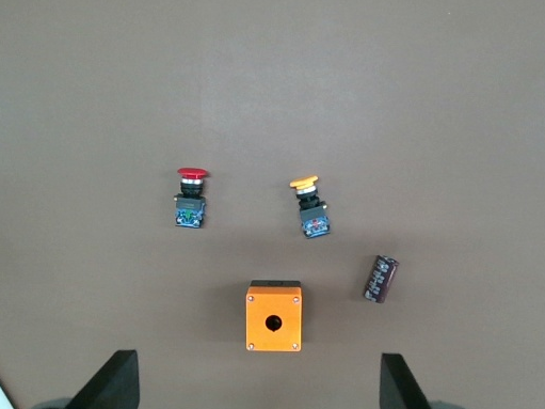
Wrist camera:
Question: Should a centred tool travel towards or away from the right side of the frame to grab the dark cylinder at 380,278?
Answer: towards

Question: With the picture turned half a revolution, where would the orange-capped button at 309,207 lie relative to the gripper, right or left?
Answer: left

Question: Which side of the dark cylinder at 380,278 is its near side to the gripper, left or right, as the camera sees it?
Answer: left

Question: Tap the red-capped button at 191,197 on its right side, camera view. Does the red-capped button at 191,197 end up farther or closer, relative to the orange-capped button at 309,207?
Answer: farther

